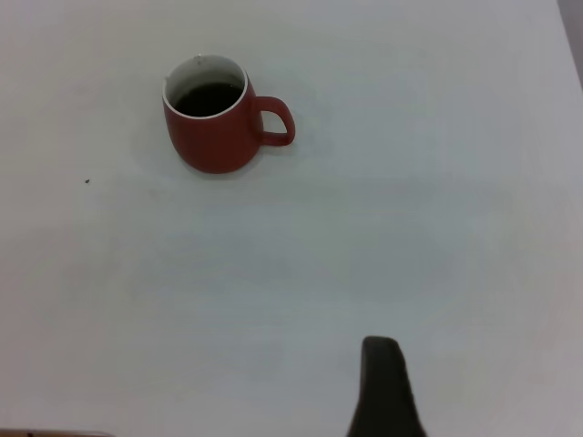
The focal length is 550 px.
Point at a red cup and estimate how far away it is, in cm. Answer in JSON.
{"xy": [217, 143], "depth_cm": 51.3}
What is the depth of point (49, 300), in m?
0.501
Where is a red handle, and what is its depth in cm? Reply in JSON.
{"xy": [274, 105], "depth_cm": 53.7}
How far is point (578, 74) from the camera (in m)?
0.609
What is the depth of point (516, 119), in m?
0.575
